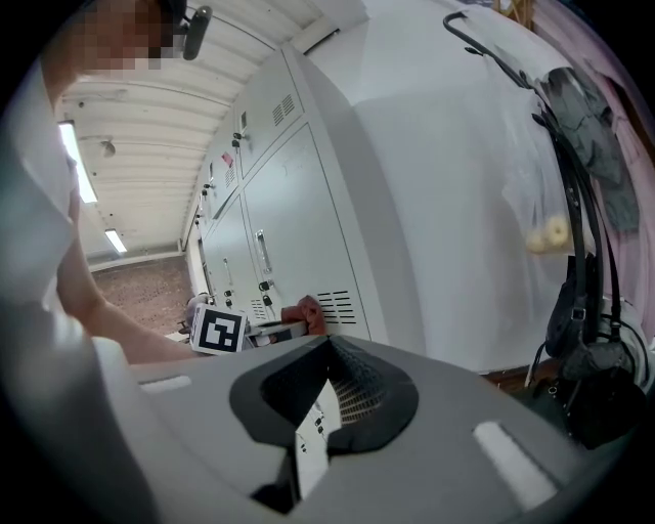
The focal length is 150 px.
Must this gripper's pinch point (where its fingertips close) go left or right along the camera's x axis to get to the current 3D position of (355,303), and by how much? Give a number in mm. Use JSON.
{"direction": "right", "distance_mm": 49}

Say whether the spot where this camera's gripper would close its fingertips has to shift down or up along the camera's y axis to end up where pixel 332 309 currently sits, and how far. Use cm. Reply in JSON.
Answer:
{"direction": "down", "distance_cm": 3.5}

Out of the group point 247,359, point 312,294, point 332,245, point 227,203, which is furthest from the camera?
point 227,203

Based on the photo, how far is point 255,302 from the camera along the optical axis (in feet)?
1.429

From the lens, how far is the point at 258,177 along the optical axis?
340mm

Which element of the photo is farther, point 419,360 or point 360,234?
point 360,234

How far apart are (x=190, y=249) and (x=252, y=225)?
14.001ft

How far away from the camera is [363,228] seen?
225mm

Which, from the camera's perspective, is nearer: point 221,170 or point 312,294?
point 312,294

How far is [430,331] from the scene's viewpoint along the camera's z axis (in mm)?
532

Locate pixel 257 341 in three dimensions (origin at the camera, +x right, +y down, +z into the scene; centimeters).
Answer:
(-10.7, 12.2, 20.4)

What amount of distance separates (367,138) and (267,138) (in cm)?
47.1

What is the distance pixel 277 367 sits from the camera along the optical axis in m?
0.061

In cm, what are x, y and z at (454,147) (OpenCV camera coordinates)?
(45.9, -41.0, 39.3)

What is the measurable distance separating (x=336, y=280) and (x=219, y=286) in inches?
26.37

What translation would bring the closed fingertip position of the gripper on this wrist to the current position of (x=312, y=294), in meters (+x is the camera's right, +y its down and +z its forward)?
(-0.024, 0.012, 0.182)

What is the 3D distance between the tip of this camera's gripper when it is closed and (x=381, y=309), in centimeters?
13.9

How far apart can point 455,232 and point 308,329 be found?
56.6 cm

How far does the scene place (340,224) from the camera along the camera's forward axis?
0.765 ft

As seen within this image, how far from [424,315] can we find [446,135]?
70.7cm

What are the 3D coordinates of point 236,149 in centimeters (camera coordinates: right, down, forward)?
(-30.2, -36.2, 39.8)

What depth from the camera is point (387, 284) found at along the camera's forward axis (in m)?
0.263

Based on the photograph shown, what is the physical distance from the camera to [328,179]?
9.11 inches

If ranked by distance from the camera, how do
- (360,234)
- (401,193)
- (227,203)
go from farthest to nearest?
(401,193) → (227,203) → (360,234)

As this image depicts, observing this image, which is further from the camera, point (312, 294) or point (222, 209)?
point (222, 209)

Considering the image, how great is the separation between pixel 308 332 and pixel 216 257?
0.594m

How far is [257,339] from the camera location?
0.672ft
